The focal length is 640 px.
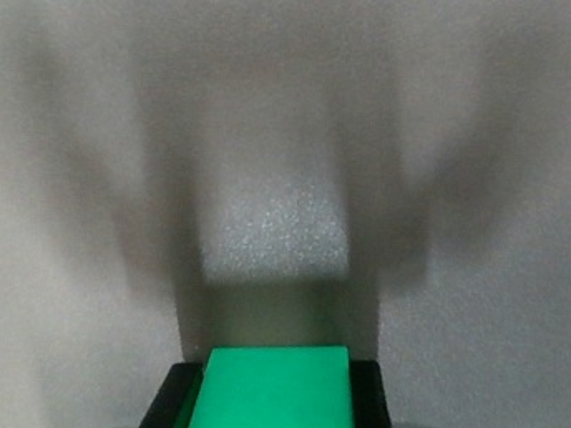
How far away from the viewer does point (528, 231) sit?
0.156 meters

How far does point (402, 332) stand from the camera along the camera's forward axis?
0.554 ft

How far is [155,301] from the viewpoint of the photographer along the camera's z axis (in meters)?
0.167

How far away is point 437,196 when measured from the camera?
152 millimetres

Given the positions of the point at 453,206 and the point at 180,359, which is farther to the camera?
the point at 180,359

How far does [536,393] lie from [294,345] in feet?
0.225

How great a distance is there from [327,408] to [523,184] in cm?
6.9

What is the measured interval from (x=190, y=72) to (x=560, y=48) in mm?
82

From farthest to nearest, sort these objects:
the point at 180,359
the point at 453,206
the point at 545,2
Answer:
the point at 180,359
the point at 453,206
the point at 545,2

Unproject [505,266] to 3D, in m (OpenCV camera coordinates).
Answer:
(0.055, 0.013, 0.160)

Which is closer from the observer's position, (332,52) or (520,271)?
(332,52)

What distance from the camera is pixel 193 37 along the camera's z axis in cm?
13.8

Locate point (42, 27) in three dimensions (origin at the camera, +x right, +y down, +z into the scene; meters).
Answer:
(-0.053, -0.041, 0.138)

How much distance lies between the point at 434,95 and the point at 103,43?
7.4cm

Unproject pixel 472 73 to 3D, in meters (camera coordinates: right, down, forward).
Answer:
(0.042, -0.031, 0.140)

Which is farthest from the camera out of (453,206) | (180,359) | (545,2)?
(180,359)

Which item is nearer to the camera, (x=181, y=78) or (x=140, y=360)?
(x=181, y=78)

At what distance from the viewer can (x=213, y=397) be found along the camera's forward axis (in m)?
0.144

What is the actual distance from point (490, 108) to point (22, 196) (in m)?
0.112

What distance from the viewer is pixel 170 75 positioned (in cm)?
14.2

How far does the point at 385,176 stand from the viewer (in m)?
0.151

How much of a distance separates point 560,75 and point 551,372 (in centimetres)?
8.2

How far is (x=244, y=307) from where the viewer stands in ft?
0.545
